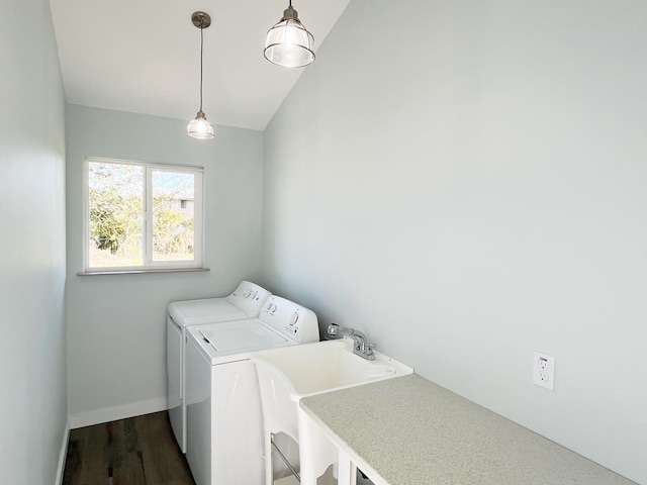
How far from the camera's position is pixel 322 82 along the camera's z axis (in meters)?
2.54

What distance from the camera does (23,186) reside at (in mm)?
1248

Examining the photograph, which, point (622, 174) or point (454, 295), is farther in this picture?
point (454, 295)

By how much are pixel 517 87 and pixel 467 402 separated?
1175 mm

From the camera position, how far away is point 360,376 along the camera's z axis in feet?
6.56

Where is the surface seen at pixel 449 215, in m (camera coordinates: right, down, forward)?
(0.52, -0.11, 1.61)

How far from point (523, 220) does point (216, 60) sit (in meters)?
2.20

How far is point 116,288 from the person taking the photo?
303 cm

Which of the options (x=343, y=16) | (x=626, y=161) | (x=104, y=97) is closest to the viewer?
(x=626, y=161)

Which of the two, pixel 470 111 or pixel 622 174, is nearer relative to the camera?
pixel 622 174

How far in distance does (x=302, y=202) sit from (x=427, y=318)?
139 cm

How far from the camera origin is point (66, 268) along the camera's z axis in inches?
111

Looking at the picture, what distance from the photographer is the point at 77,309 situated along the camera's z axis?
2918 mm

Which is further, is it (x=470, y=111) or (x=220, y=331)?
(x=220, y=331)

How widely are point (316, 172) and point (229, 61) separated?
94 cm

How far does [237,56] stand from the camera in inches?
100

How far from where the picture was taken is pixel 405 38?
185 centimetres

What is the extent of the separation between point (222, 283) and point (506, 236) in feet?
8.44

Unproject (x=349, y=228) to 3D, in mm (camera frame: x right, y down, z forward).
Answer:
(152, -80, 2287)

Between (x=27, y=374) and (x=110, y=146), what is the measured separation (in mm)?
2082

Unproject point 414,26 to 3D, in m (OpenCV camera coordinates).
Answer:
(0.42, -1.00, 1.79)

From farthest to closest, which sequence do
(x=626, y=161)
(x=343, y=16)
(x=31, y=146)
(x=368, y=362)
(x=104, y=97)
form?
(x=104, y=97)
(x=343, y=16)
(x=368, y=362)
(x=31, y=146)
(x=626, y=161)

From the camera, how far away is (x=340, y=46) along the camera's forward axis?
7.75 feet
